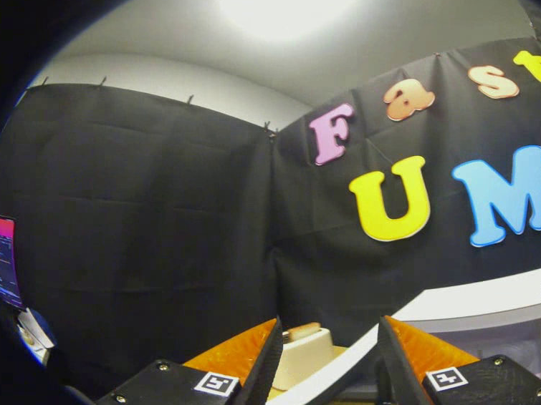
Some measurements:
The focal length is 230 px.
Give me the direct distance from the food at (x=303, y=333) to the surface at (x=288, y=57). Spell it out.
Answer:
Two hundred forty-nine centimetres
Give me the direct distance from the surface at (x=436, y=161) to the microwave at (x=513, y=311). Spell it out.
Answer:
Sixty-three centimetres
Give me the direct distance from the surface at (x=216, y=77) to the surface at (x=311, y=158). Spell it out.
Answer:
One hundred sixty-five centimetres
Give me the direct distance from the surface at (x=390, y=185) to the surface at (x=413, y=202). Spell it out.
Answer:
Twelve centimetres
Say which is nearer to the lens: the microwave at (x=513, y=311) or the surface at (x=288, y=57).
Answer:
The microwave at (x=513, y=311)
